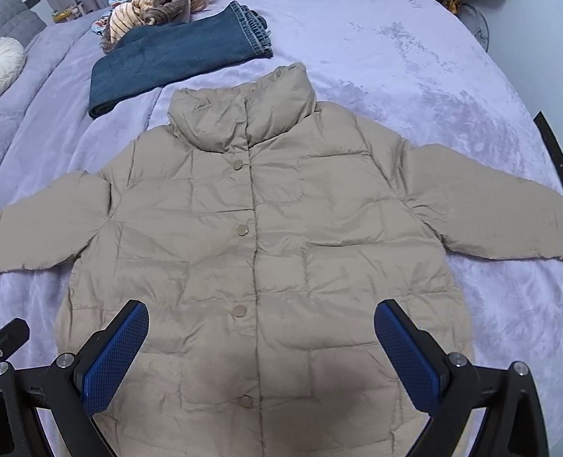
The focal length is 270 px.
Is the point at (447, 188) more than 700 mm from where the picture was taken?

no

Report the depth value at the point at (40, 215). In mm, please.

329 mm

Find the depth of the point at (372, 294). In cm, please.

28.3 cm

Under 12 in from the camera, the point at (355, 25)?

no

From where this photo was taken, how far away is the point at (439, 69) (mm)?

471 mm

